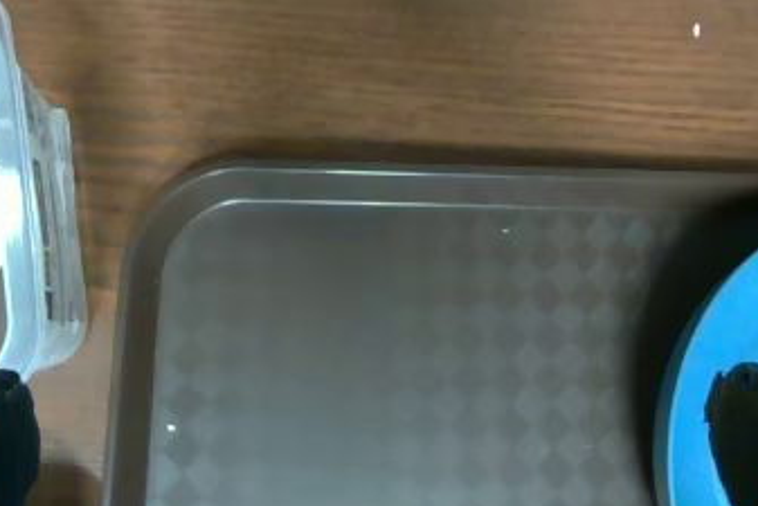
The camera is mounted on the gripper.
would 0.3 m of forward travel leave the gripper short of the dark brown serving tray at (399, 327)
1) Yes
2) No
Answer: 2)
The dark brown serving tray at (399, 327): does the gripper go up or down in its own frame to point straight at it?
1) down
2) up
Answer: 1)
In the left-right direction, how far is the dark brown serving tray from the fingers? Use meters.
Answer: right by 0.014 m
